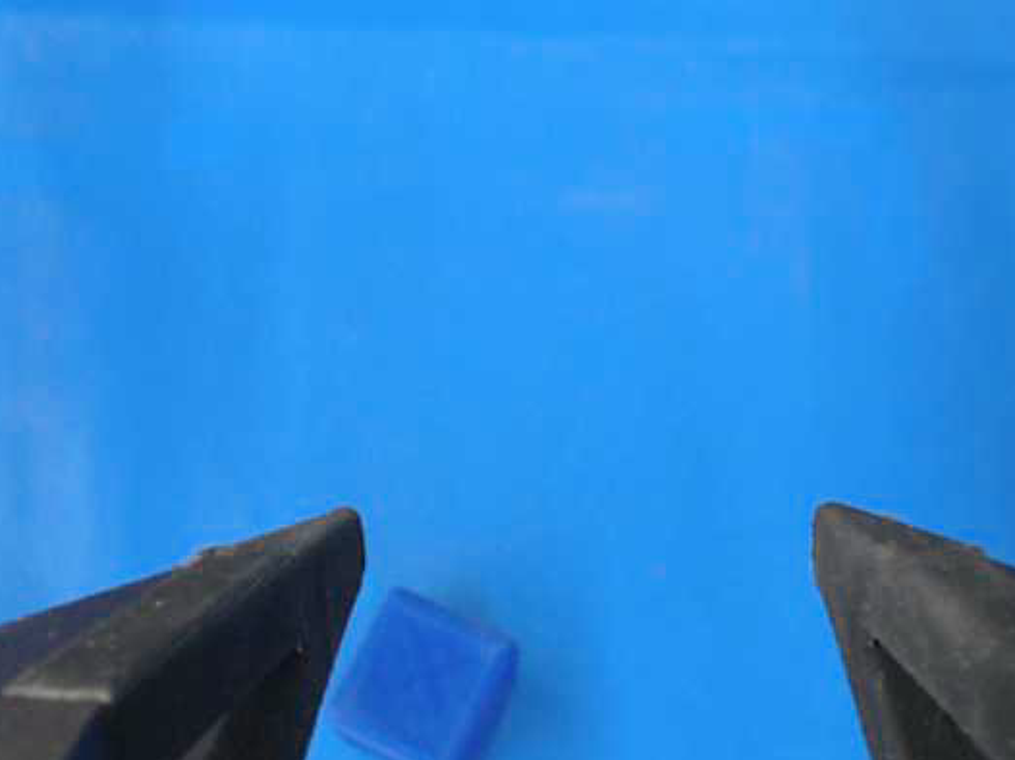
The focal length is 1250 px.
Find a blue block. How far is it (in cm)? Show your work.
Position in the image: (421, 699)
Edge pixels: (392, 758), (461, 620)
Span in the image = √((461 − 392)² + (758 − 620)²) = 154 px
Real span ≈ 3.9 cm
Depth = focal length × real span ÷ span in the image = 1250 × 3.9 ÷ 154 = 31.7 cm
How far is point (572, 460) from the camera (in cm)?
38.4
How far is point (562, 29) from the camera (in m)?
0.430
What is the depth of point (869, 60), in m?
0.434
